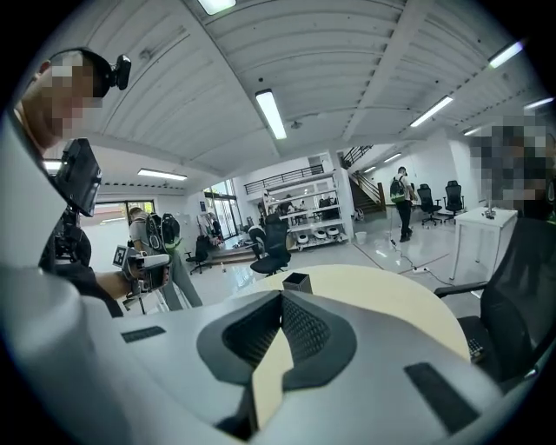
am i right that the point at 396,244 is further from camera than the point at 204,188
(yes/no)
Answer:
no
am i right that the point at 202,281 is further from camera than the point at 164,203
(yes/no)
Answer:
no
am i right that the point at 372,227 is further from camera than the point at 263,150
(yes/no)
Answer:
yes
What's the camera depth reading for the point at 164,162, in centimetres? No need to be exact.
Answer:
about 215 cm
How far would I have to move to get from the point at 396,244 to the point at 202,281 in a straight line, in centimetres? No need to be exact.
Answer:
about 459 cm
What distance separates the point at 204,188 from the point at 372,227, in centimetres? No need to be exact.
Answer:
about 583 cm
